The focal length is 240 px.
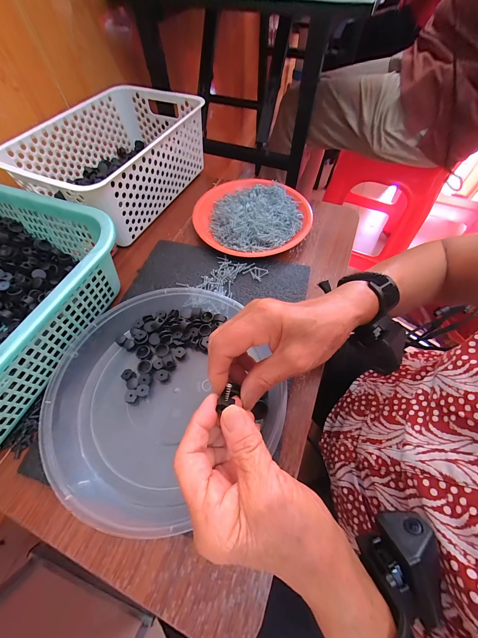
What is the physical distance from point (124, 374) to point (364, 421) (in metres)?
0.295

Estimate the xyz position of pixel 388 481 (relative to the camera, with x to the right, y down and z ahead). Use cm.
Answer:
(15.2, 16.5, 24.6)

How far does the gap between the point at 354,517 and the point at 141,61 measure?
91.7 centimetres

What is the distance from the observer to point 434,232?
1.051m

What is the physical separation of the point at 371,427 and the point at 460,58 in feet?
2.266

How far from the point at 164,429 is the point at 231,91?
1600 mm

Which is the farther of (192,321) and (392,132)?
(392,132)

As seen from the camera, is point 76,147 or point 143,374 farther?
point 76,147

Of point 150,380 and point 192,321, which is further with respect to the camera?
point 192,321

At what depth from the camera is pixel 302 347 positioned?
0.580 feet

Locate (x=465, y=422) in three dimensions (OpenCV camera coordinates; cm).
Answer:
(18.5, 8.5, 19.8)

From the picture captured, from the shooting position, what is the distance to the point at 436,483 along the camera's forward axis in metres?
0.198

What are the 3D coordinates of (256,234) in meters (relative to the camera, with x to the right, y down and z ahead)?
(0.027, -0.129, 0.369)

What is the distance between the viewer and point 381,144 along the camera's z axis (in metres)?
0.592

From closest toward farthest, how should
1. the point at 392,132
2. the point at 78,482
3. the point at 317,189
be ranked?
1. the point at 78,482
2. the point at 392,132
3. the point at 317,189

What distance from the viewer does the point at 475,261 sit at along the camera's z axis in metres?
0.256

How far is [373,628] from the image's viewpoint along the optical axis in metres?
0.134

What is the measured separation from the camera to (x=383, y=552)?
0.570 feet

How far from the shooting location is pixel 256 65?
3.132 ft

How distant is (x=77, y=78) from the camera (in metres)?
0.461

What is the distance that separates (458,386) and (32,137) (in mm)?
637

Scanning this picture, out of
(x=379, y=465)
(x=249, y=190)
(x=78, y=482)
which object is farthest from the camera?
(x=249, y=190)

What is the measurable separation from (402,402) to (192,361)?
0.246 metres
